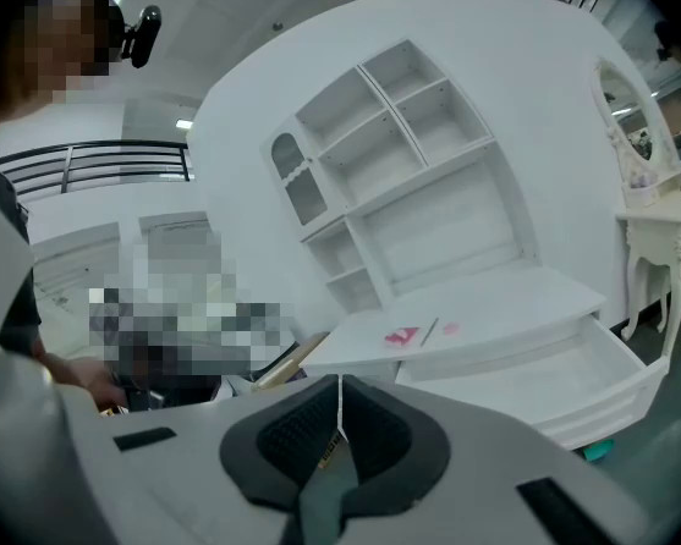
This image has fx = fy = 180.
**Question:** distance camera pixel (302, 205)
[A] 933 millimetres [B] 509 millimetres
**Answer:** A

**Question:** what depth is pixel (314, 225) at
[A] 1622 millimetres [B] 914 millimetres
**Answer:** B

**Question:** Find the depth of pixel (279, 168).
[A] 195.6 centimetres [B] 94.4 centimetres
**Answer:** B

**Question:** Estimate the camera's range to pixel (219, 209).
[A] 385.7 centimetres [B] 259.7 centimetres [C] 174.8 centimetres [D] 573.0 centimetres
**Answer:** C

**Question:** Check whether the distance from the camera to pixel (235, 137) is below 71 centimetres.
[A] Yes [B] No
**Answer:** B

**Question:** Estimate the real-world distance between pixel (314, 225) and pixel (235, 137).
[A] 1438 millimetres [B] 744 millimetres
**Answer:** A

